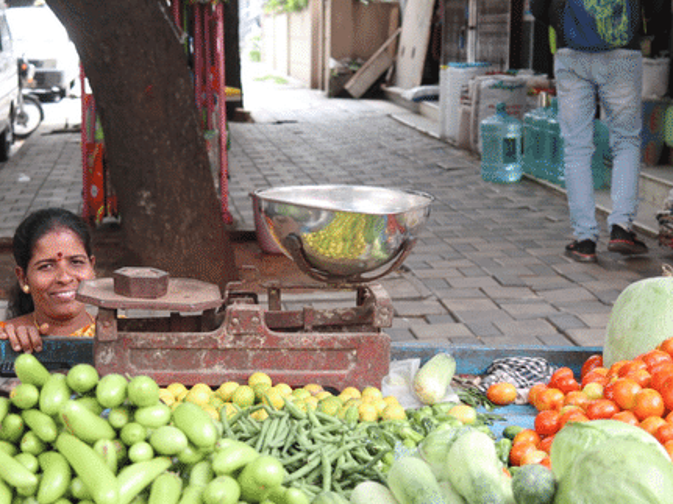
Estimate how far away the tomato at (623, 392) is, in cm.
265.4
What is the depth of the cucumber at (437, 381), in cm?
295.1
